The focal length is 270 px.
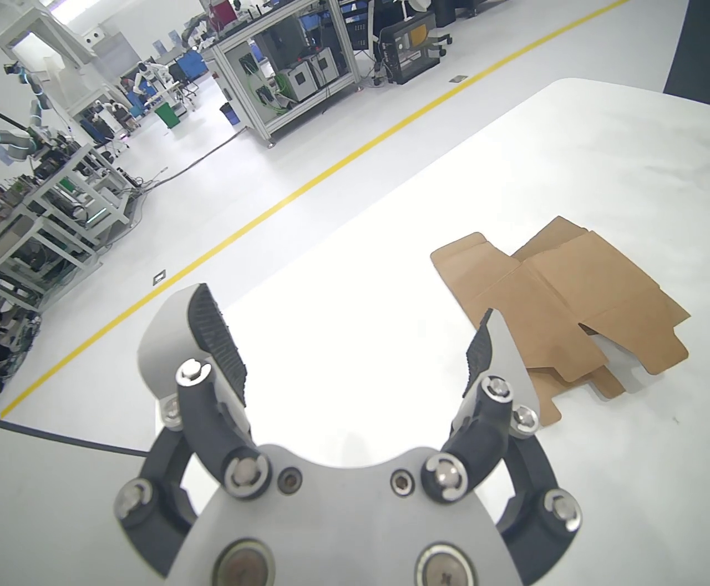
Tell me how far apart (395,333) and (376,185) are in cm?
153.3

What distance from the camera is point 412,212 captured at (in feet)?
1.44

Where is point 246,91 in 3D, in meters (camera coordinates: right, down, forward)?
(-0.920, -1.879, 2.351)

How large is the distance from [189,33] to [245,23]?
1700mm

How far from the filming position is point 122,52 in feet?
18.02

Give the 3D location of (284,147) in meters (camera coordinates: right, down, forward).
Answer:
(-0.605, -1.449, 2.548)

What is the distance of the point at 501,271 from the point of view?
28.6cm

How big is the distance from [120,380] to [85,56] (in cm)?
839.1

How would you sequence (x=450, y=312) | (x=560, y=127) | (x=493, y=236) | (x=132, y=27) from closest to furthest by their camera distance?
(x=450, y=312)
(x=493, y=236)
(x=560, y=127)
(x=132, y=27)

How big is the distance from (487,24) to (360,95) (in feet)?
5.55

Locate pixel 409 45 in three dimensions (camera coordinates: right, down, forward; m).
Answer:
(0.568, -2.275, 2.278)

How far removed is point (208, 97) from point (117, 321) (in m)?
6.56

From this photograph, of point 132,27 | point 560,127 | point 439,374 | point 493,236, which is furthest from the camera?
point 132,27

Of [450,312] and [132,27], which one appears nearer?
[450,312]

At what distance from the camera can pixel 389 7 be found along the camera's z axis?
2220mm

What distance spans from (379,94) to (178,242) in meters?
2.31

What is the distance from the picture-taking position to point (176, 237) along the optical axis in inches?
92.59

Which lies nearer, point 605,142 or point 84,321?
point 605,142

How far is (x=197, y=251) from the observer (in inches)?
81.12

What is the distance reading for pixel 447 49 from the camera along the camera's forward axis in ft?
8.35

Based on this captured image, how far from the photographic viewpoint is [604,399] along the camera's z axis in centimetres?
21.6

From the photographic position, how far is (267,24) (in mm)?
2095

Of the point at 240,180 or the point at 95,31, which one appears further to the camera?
the point at 95,31
